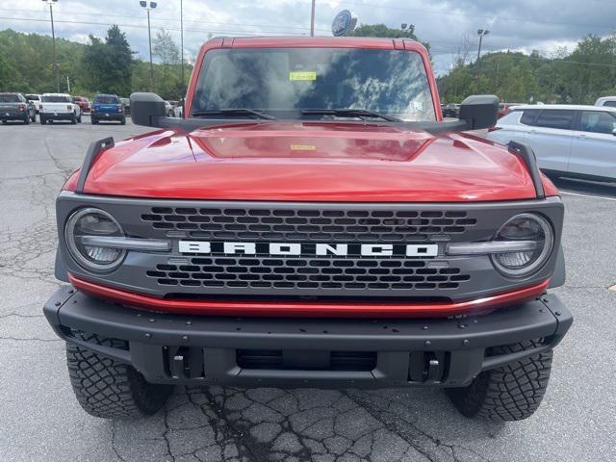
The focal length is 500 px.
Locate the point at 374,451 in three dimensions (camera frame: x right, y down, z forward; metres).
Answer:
(0.33, 1.08, 2.44)

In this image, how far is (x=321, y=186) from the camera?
186 centimetres

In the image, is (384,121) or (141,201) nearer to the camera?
(141,201)

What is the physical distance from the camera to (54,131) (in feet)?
74.6

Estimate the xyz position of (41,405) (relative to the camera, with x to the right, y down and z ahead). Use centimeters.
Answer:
(-147, 96, 276)

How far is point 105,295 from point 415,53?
9.18 ft

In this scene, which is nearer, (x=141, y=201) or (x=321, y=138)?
(x=141, y=201)

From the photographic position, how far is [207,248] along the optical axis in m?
1.88

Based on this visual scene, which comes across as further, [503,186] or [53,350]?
[53,350]

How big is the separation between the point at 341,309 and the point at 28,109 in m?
31.0

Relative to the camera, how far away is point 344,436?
2.54m

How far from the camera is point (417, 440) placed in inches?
99.3

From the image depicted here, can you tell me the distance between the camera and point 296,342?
6.10 feet

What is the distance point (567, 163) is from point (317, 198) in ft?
32.2

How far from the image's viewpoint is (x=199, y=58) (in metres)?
3.74

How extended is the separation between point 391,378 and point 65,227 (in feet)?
4.59

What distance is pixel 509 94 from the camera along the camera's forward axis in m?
53.2

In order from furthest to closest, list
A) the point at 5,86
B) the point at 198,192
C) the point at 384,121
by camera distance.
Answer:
the point at 5,86 > the point at 384,121 > the point at 198,192

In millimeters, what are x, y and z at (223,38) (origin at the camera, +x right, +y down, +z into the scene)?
(-649, -1479, 3854)

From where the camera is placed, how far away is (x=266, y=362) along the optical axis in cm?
200

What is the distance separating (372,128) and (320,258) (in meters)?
1.29

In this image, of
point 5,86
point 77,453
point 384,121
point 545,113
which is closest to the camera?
point 77,453

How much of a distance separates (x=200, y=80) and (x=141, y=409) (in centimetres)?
228
